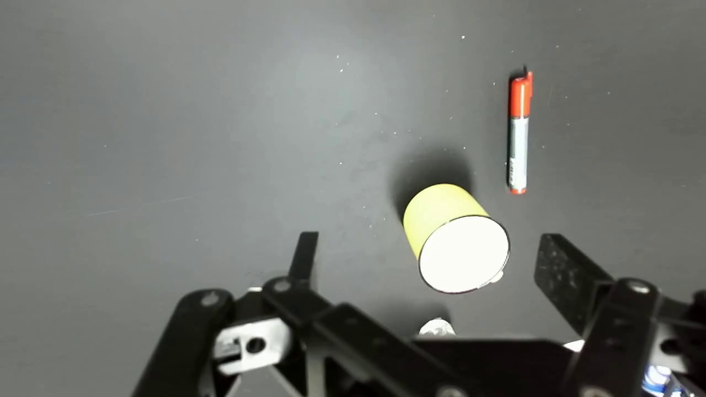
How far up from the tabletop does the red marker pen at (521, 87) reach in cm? 1.7
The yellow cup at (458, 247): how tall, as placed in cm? 8.8
